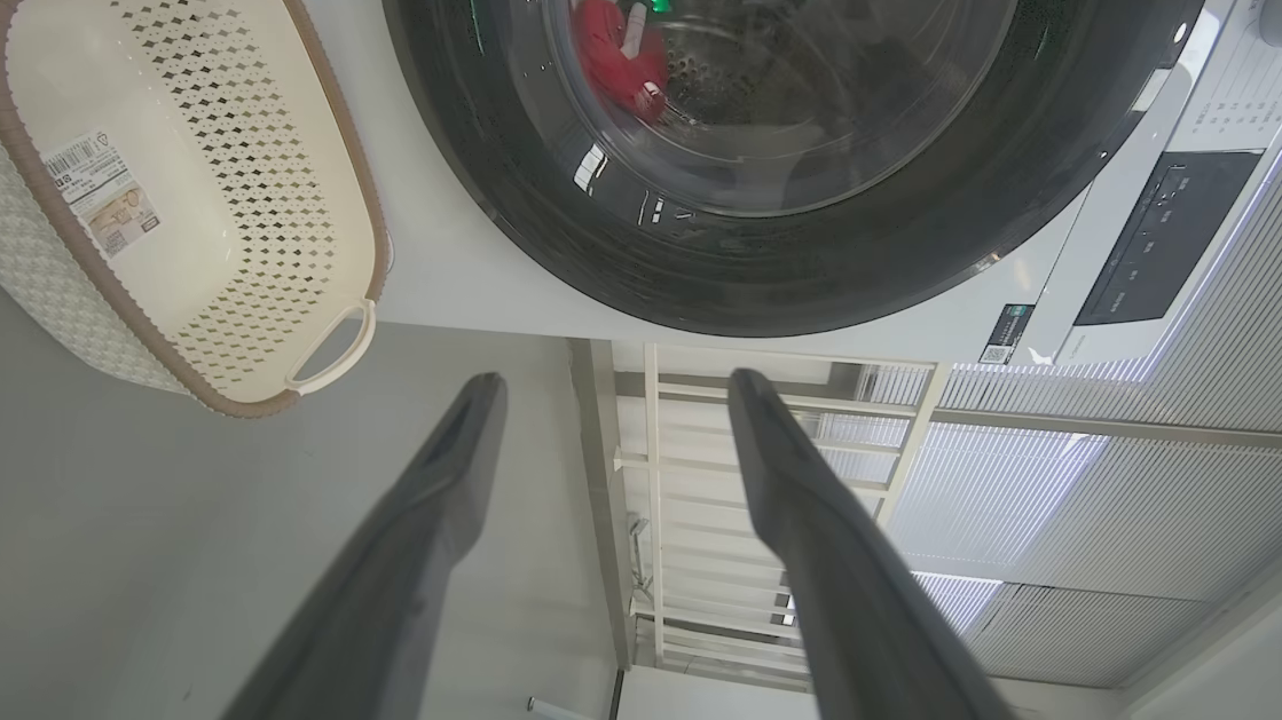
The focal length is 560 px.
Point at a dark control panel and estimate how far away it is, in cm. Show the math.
Location: (1166, 235)
Edges: (1111, 323), (1213, 151)
Size in pixels = √((1213 − 1111)² + (323 − 151)²) = 200 px
Actual size ≈ 14.7 cm
Depth = focal length × actual size ÷ size in pixels = 560 × 14.7 ÷ 200 = 41.2 cm
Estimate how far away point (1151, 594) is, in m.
1.994
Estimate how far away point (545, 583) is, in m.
1.589
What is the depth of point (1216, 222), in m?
0.394
